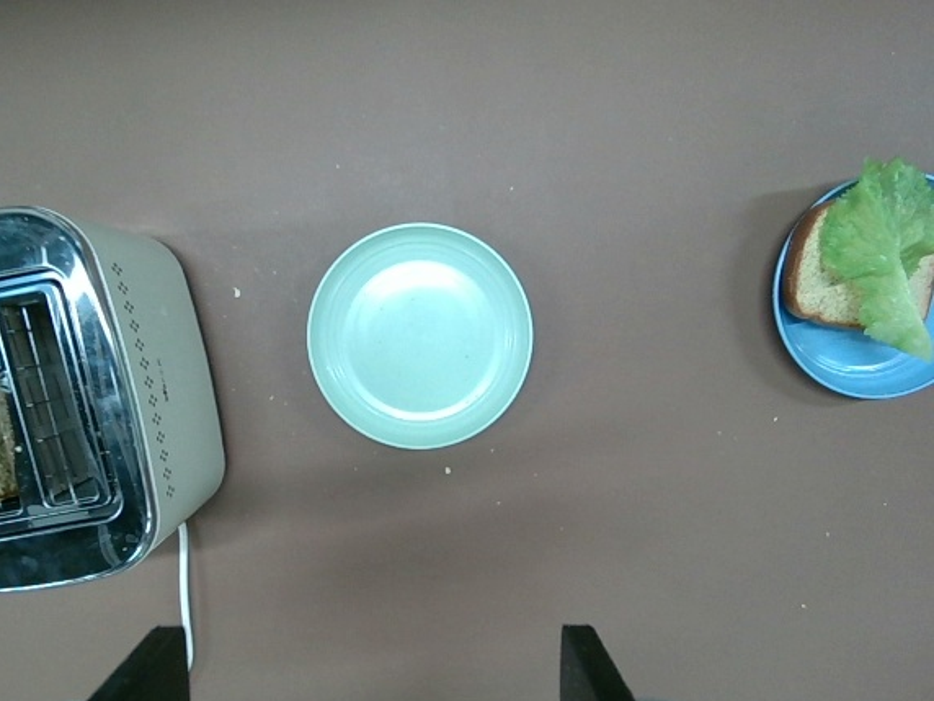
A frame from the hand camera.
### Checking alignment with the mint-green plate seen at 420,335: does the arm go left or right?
Right

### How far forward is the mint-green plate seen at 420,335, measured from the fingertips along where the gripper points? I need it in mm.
421 millimeters

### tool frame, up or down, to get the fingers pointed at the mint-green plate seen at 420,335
Up

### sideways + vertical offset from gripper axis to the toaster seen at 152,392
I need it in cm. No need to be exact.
Left by 17 centimeters, up by 4 centimeters

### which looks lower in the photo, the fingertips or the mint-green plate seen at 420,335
The fingertips

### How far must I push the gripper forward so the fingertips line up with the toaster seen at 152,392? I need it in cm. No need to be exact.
28 centimeters

